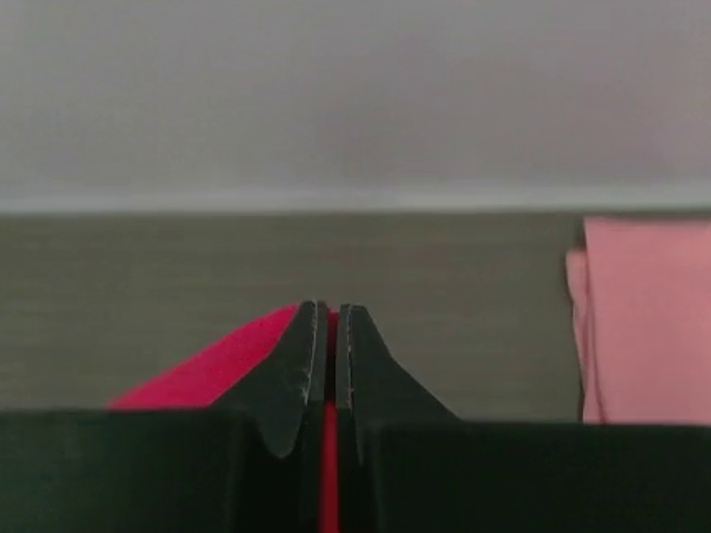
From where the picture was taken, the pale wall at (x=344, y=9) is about 42.1 cm away.
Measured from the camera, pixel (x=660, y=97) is 46.7 cm away.
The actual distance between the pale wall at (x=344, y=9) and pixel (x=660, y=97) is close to 23.7 cm.
